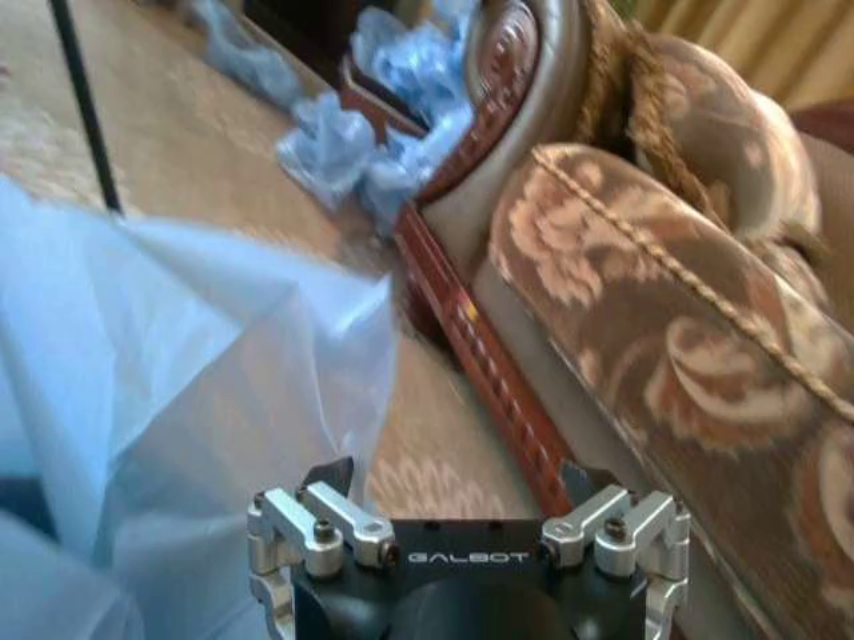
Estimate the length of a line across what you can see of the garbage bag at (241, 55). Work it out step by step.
Actual span ~ 13.1 cm
Opposite edges: (225, 74), (255, 41)
Span in pixels = sqrt((255 - 225)**2 + (74 - 41)**2) = 45 px
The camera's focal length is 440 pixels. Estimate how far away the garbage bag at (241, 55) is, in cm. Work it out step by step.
Distance from the camera = focal length * actual span / span in pixels = 440 * 13.1 / 45 = 128.1 cm
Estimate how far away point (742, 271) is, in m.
0.499
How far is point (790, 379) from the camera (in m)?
0.432
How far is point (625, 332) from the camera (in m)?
0.542
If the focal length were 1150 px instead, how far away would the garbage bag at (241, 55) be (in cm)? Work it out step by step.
Distance from the camera = focal length * actual span / span in pixels = 1150 * 13.1 / 45 = 334.8 cm
